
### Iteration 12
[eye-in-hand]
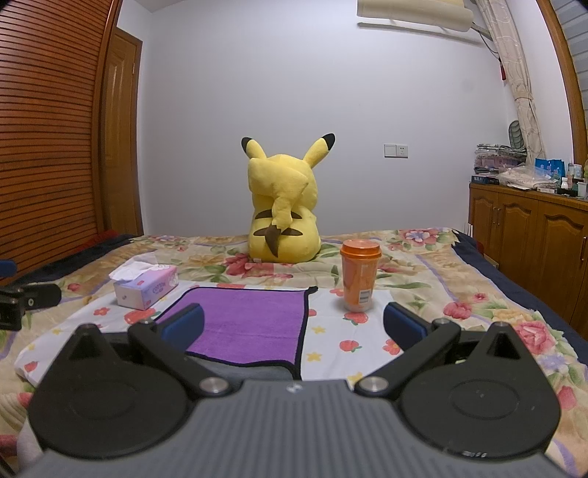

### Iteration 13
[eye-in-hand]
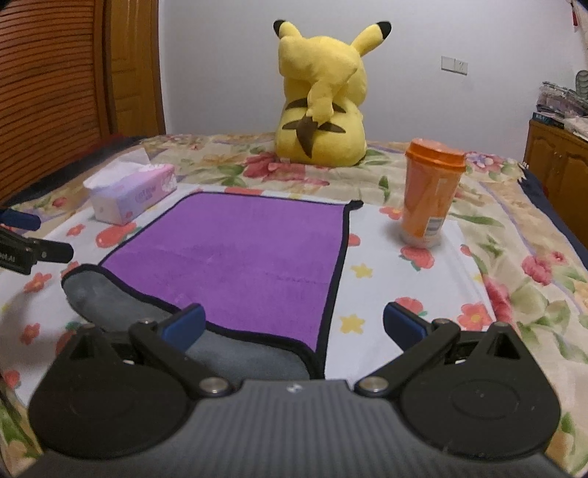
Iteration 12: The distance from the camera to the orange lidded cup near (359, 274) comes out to 500 mm.

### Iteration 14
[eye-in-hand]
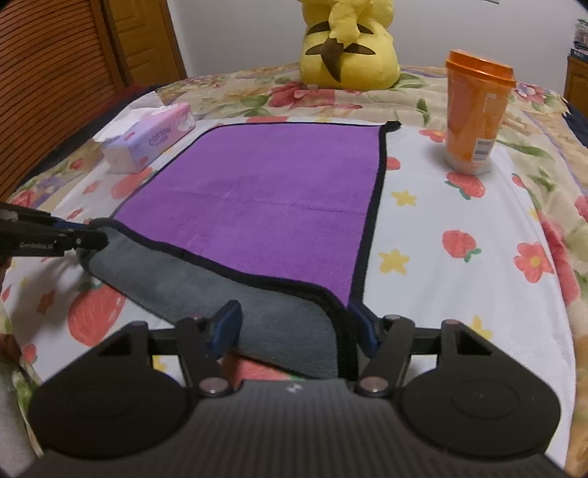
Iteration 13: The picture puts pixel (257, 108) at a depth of 1600 mm.
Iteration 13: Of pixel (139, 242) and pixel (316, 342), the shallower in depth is pixel (316, 342).
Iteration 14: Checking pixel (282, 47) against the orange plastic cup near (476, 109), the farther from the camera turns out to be pixel (282, 47).
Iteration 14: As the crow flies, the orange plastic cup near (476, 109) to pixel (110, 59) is 1075 mm.
